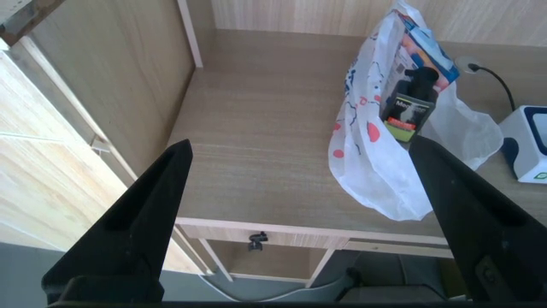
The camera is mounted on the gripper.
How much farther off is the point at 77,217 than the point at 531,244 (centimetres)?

~52.6 centimetres

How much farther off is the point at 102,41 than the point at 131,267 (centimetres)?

~24.6 centimetres

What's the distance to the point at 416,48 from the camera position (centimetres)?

~41.7 centimetres

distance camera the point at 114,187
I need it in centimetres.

~43.7 centimetres

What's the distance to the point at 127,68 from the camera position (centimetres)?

~37.8 centimetres

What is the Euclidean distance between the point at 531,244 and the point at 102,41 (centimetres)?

~39.7 centimetres

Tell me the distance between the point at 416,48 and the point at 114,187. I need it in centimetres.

~50.6 centimetres

